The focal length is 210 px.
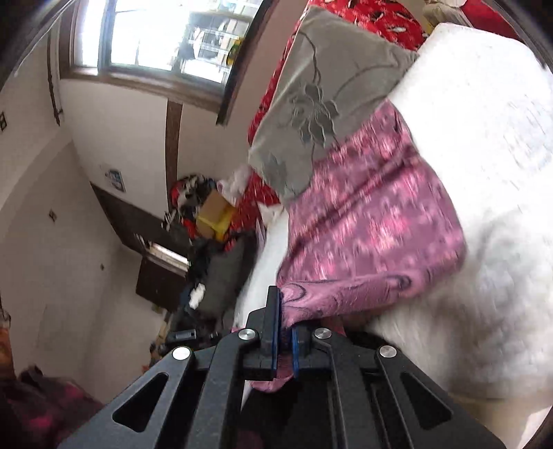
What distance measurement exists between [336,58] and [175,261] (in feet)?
11.701

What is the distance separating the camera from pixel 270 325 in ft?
0.283

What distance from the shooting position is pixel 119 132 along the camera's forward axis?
1076mm

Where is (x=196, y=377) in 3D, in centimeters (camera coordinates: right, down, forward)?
(-3.0, 5.3, 6.0)

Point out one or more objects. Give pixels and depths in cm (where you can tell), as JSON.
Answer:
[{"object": "bed", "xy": [484, 241]}, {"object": "cardboard box", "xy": [212, 214], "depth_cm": 129.7}]

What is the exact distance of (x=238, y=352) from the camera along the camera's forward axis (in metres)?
0.068

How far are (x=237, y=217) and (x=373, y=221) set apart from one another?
104.1 cm

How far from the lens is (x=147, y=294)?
3256 millimetres

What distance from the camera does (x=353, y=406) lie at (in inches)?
1.63

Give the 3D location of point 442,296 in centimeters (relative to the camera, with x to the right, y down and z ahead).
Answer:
(13.7, 5.4, 13.3)

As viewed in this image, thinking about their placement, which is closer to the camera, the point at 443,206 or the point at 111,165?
the point at 443,206

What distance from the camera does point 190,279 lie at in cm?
118.6

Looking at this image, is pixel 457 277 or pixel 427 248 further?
pixel 427 248

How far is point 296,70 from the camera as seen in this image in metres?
0.430

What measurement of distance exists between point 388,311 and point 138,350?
14.801 feet

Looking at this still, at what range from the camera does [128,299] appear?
3116mm

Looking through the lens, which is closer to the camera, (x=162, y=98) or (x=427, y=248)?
(x=427, y=248)

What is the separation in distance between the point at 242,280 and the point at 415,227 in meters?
0.838
